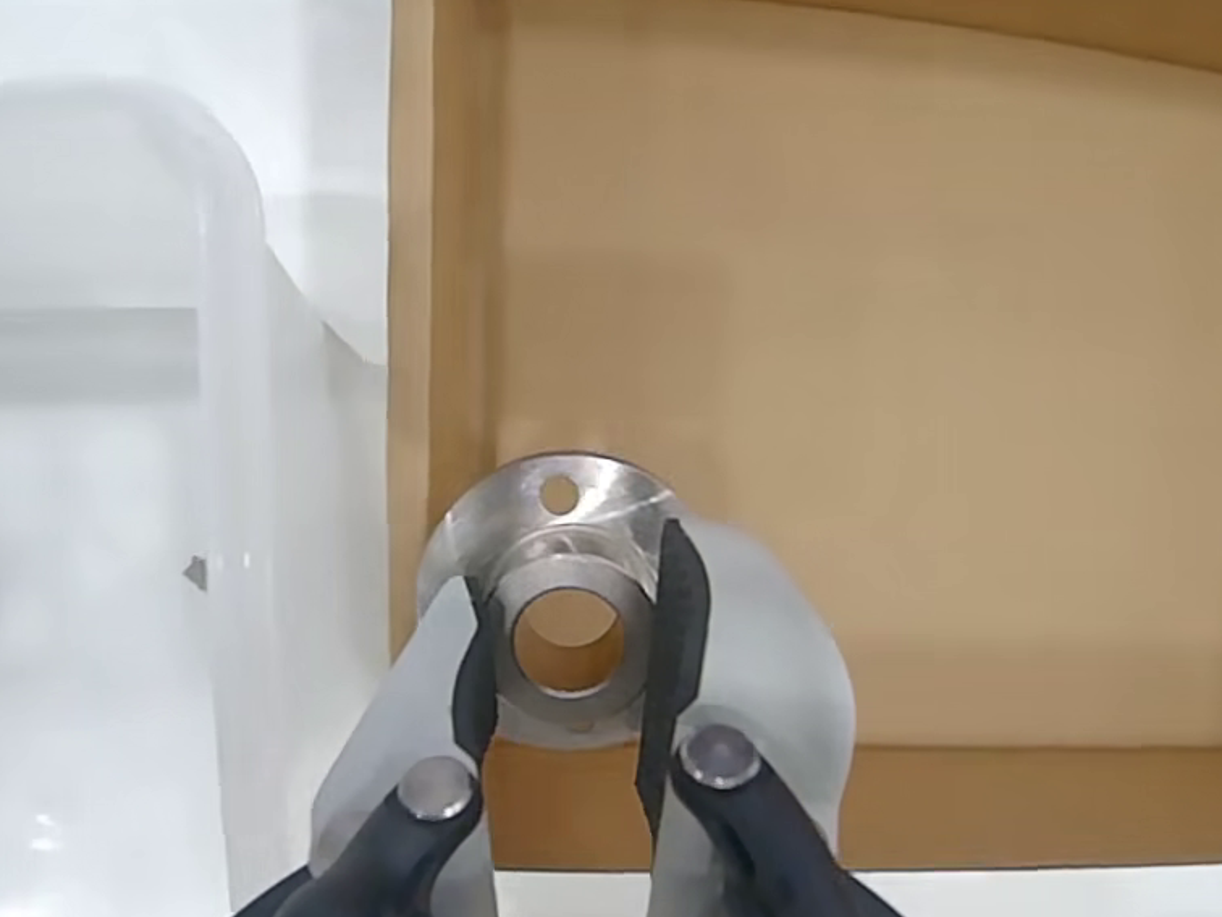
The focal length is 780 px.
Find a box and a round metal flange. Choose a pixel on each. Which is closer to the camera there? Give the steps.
Box: pixel (1130, 245), depth: about 22.0 cm
Round metal flange: pixel (548, 523), depth: about 12.4 cm
Depths: 12.4 < 22.0
Answer: round metal flange
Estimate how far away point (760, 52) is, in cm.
20.7
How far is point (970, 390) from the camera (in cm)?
22.4
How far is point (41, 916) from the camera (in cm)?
22.8
